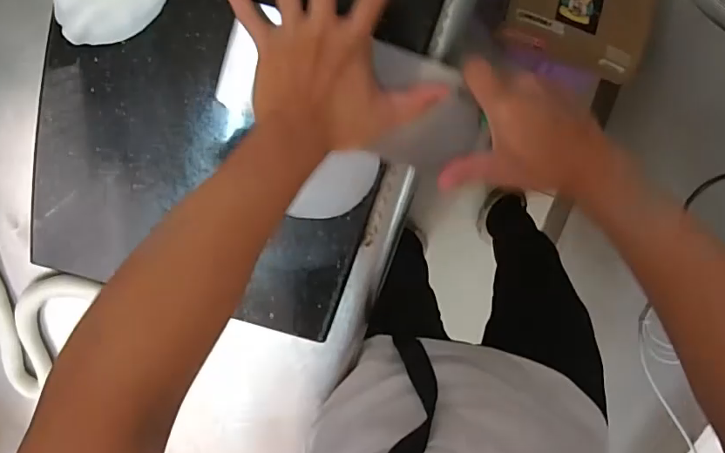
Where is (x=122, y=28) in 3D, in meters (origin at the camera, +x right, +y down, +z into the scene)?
(-0.187, -0.170, 0.386)

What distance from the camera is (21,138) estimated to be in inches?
16.58

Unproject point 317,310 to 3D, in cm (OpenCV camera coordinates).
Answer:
(-4.1, 7.6, 48.5)

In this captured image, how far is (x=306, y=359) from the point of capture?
1.736 feet

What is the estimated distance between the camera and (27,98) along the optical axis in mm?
407

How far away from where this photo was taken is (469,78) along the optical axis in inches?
15.36

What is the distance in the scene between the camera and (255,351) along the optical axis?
0.532m

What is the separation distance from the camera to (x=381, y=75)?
39.7 cm

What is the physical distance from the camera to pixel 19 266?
47.4 centimetres

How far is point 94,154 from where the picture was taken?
43.1cm

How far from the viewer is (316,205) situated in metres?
0.455
